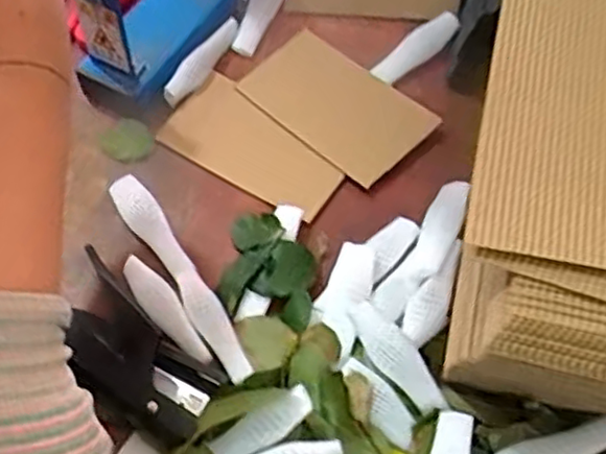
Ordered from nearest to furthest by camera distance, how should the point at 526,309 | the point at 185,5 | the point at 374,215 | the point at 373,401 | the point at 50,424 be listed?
the point at 50,424 < the point at 526,309 < the point at 373,401 < the point at 374,215 < the point at 185,5

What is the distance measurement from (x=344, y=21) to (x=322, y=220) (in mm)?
202

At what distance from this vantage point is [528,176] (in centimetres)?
66.0

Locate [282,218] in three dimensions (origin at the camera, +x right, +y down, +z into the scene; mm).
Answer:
(-15, -5, 479)

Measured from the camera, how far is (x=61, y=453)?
0.25 metres

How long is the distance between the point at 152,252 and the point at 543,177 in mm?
365

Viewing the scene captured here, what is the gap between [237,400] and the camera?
38.7 cm

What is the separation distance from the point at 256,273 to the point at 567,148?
31.0 centimetres

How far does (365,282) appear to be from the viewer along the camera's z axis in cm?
45.9

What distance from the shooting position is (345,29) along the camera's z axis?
601 mm

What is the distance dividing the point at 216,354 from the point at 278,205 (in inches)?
4.61

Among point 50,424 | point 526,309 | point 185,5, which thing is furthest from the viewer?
point 185,5

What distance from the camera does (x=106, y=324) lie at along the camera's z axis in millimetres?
427

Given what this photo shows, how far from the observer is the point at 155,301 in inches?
17.48

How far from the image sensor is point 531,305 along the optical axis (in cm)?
32.7

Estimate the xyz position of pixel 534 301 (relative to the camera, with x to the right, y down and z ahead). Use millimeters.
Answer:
(100, 34, 328)

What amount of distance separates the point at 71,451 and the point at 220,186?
0.28m

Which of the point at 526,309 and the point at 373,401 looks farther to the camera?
the point at 373,401

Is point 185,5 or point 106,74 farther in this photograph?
point 185,5

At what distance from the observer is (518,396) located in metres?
0.42

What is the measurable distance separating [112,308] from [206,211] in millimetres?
113

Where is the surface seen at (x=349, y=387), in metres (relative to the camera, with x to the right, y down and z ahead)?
(0.025, 0.092, 0.398)

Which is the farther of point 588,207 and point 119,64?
point 588,207
